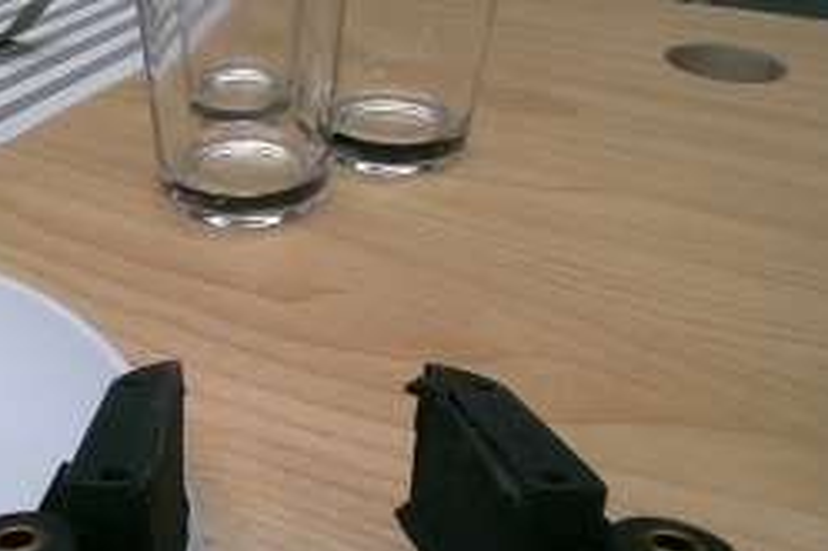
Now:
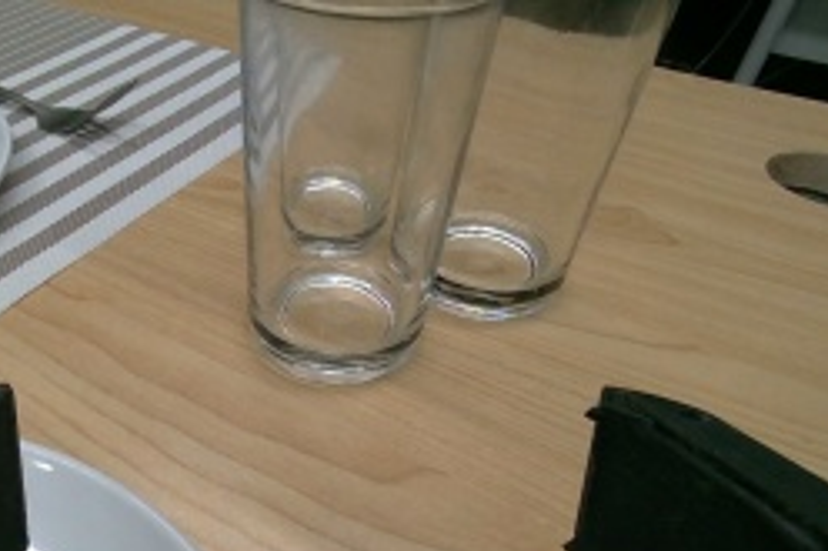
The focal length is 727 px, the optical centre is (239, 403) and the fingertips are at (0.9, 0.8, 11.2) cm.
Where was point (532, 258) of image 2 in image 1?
[436, 122]
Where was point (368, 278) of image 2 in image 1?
[274, 141]
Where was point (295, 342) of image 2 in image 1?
[201, 188]
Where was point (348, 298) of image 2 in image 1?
[256, 158]
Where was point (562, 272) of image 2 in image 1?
[462, 132]
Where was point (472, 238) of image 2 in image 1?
[380, 111]
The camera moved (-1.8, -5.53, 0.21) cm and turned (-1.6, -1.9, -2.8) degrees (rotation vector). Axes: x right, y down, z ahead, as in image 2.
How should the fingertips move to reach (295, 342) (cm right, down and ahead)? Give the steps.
Match in image 1: (201, 188)
Lens distortion: small
Corrected for the turn = (201, 188) rotated by (1.6, 1.9, 2.8) degrees = (236, 165)
Parallax in y = 165 - 342 = -177 px
Pixels from centre = 165 - 403 = -238 px
Depth = (focal length * move down - pixels from centre * move ahead) / parallax = (727 * (-5.53) - (-238) * 0.21) / (-177) = (-4020.31 - (-49.98)) / (-177) = -3970.33 / (-177) = 22.4 cm
Right of the camera = (x - centre x) * depth / focal length = (295 - 239) * 22.4 / 727 = 1.7 cm
Down from the camera = (y - centre y) * depth / focal length = (342 - 403) * 22.4 / 727 = -1.9 cm
Offset = (right, down, depth) - fingertips = (1.7, -1.9, 22.4) - (0.9, 0.8, 11.2) = (0.8, -2.7, 11.2) cm
Between the fingers? no
